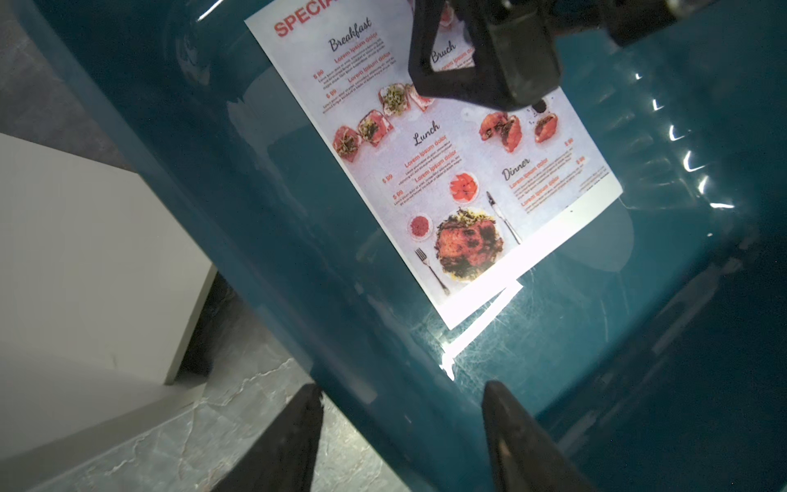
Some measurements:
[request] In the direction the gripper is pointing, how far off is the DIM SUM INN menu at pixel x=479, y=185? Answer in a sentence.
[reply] The approach-axis offset between the TCP and the DIM SUM INN menu at pixel x=479, y=185 is 97mm.
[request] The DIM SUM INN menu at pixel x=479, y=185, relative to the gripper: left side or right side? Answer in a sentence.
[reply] In the photo, the DIM SUM INN menu at pixel x=479, y=185 is found to the right of the gripper.
